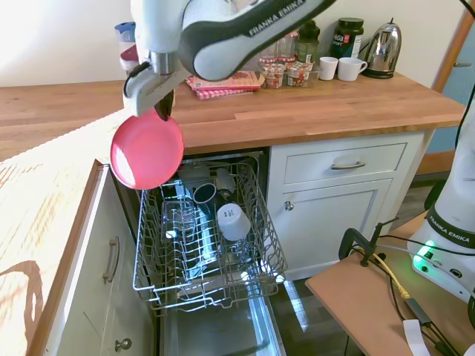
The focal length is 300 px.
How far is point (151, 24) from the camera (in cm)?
47.8
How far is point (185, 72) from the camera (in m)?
0.664
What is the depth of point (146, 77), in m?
0.557
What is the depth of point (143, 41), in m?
0.516
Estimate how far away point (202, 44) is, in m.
0.432
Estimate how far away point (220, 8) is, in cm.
46.2
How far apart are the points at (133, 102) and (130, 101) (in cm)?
0.7
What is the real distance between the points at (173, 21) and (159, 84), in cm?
14.6
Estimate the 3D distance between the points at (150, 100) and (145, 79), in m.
0.054
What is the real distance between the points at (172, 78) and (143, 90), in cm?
9.1
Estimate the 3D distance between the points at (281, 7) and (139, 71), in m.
0.277
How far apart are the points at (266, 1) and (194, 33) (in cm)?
11.0
